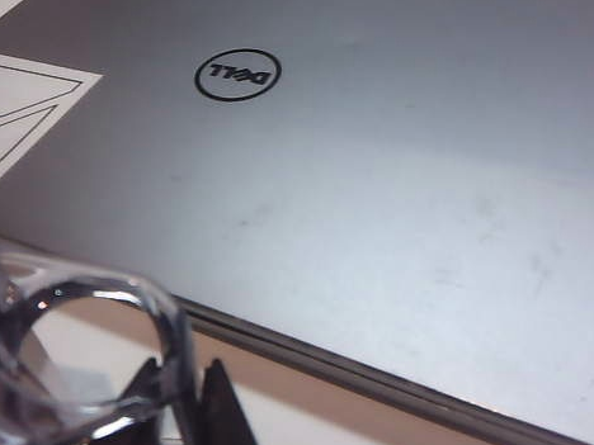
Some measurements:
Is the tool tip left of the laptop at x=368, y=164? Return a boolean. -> True
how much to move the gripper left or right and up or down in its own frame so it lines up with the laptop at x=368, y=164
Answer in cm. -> Right 5.4 cm and down 3.2 cm.
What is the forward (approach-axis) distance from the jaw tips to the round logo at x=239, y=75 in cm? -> Roughly 18.2 cm.
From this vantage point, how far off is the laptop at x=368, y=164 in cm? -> Roughly 21.2 cm.
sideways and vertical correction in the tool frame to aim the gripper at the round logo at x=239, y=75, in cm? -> Right 0.5 cm and down 2.4 cm.
